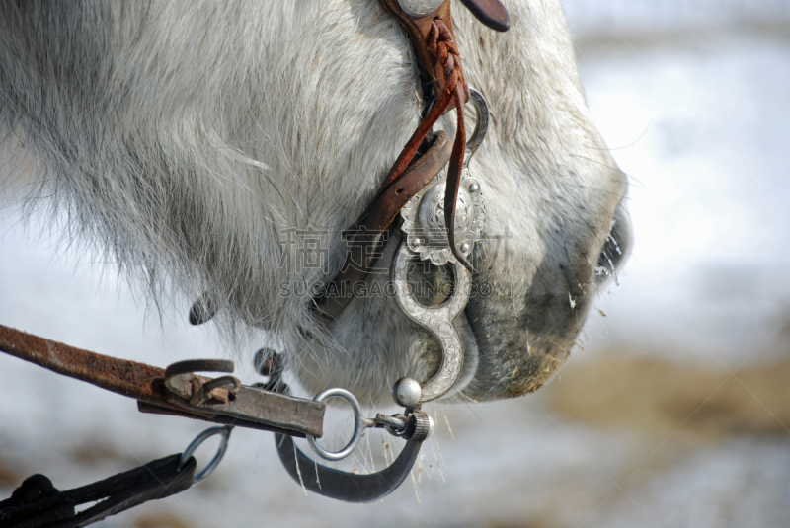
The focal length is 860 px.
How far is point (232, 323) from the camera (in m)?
0.517
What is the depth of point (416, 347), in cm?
48.3
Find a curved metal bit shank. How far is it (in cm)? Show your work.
Pixel: (435, 321)
Opposite edges: (404, 242), (451, 386)
Span in the image = sqrt((451 - 404)**2 + (386 - 242)**2) = 151 px
Physical span ~ 8.4 cm
Distance = focal length * physical span / span in the image = 860 * 8.4 / 151 = 47.8 cm
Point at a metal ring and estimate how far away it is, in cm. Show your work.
Pixel: (355, 425)
Opposite edges: (334, 459), (346, 390)
Span in the image = sqrt((346 - 334)**2 + (459 - 390)**2) = 70 px
Physical span ~ 3.8 cm
Distance = focal length * physical span / span in the image = 860 * 3.8 / 70 = 46.7 cm
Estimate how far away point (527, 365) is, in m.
0.512
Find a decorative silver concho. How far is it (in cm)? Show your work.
Pixel: (433, 219)
Opposite edges: (414, 252), (478, 183)
Span in the image = sqrt((478 - 414)**2 + (252 - 183)**2) = 94 px
Physical span ~ 5.1 cm
Distance = focal length * physical span / span in the image = 860 * 5.1 / 94 = 46.7 cm
